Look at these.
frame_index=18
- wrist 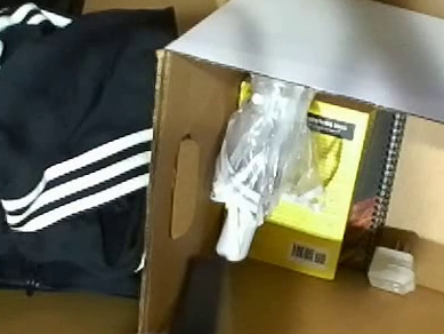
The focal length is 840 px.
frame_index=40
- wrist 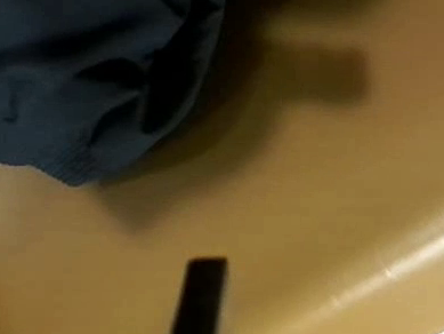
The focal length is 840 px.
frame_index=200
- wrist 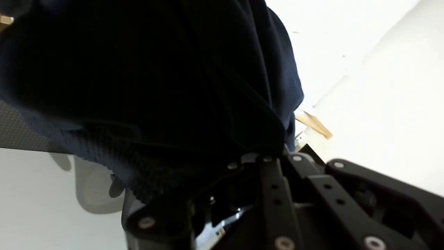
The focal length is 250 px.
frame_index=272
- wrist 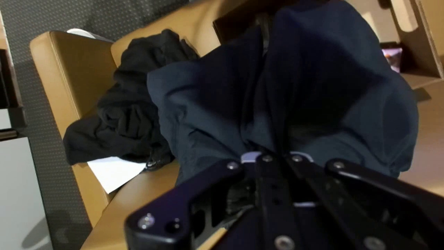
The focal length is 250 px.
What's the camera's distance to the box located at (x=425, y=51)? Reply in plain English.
50.1cm.

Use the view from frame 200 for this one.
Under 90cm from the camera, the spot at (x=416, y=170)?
No

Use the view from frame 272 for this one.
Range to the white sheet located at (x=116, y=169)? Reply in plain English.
Its depth is about 78.3cm.

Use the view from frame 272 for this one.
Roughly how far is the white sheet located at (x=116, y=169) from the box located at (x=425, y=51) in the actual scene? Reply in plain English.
Just about 82.8cm.

